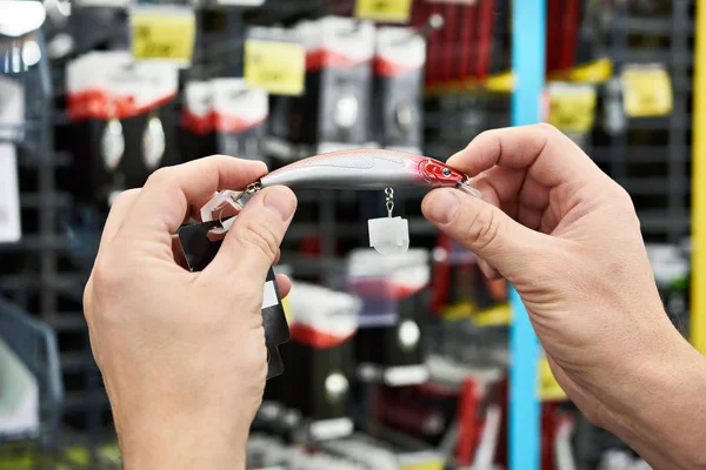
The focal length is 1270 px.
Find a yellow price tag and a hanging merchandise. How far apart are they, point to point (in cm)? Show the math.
Yellow price tag: pixel (162, 33), depth: about 110.9 cm
Hanging merchandise: pixel (320, 358), depth: about 117.2 cm
Gap across the image: about 32.2 cm
Depth gap = 117.2 - 110.9 = 6.3 cm
Straight-line distance = sqrt(gap across the image^2 + depth gap^2) = sqrt(32.2^2 + 6.3^2) = 32.8 cm
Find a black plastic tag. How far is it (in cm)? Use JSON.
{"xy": [271, 291], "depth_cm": 75.2}
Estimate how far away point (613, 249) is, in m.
0.747
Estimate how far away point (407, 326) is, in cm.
122.8
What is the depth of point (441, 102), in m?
1.364
